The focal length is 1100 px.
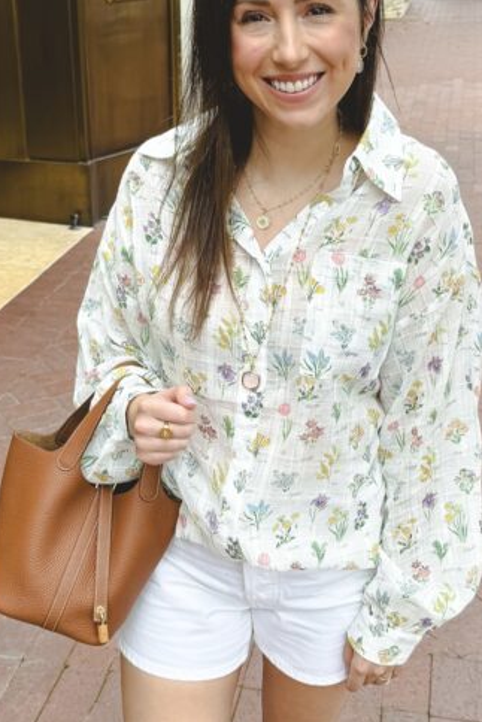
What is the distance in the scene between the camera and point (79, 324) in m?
1.84

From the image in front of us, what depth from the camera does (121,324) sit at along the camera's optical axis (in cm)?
183

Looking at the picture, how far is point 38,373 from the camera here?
5.12 meters

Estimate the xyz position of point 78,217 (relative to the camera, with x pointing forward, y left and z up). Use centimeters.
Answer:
(730, 108, 96)

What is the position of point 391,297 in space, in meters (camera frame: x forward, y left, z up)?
(1.64, -0.23, 0.10)

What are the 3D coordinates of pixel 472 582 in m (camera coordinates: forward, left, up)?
(1.80, -0.38, -0.36)

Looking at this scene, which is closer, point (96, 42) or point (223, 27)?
point (223, 27)

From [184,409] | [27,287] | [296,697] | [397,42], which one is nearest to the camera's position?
[184,409]

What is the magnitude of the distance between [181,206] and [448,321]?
45cm

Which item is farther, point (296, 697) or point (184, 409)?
point (296, 697)

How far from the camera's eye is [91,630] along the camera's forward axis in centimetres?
173

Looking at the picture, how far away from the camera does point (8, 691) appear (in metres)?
3.11

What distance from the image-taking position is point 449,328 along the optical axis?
1.68 meters

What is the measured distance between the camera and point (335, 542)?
176cm

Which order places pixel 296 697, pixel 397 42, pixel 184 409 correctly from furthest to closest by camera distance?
pixel 397 42, pixel 296 697, pixel 184 409

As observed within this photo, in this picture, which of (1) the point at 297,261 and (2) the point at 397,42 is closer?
(1) the point at 297,261

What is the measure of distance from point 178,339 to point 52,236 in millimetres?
5597

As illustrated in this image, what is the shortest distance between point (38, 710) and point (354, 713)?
0.87 metres

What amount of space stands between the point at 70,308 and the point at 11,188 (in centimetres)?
181

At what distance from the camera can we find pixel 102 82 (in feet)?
23.4

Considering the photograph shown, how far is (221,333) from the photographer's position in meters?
1.68

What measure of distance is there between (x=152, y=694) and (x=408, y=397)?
24.9 inches

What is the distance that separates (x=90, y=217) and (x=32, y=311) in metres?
1.57
